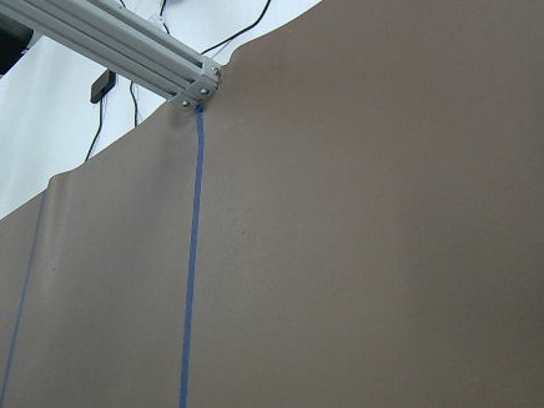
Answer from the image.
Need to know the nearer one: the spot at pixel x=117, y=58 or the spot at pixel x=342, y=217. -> spot at pixel x=342, y=217
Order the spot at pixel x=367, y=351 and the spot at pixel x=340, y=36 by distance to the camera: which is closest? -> spot at pixel x=367, y=351
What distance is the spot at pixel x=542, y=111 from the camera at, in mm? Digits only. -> 354
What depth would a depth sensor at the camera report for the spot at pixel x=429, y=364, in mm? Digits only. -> 358
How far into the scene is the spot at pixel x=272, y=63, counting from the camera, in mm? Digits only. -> 588
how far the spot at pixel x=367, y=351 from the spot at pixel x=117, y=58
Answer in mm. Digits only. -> 389
